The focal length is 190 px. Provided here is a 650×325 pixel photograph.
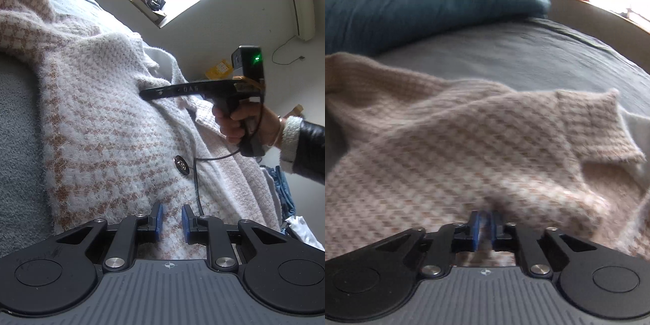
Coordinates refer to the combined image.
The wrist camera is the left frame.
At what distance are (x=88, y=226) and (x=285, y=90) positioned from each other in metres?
2.322

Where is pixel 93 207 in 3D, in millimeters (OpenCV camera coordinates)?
(-44, 29, 111)

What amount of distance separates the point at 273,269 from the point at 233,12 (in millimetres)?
1992

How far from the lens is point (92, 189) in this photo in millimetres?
116

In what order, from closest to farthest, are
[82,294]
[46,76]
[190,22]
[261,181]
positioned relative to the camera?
1. [82,294]
2. [46,76]
3. [261,181]
4. [190,22]

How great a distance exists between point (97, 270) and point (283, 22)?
2.630m

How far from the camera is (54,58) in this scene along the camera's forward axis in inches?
4.93

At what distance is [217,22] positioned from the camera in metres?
1.325

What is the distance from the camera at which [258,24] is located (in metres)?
1.396

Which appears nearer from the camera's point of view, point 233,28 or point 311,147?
point 311,147

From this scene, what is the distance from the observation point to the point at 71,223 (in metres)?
0.094

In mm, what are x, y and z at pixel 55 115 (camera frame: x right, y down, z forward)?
(-73, -32, 109)

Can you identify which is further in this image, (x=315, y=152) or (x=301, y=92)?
(x=301, y=92)

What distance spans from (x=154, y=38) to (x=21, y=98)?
61.94 inches

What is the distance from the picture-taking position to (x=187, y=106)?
0.400 metres

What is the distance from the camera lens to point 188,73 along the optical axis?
1723mm

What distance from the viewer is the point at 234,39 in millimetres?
1521
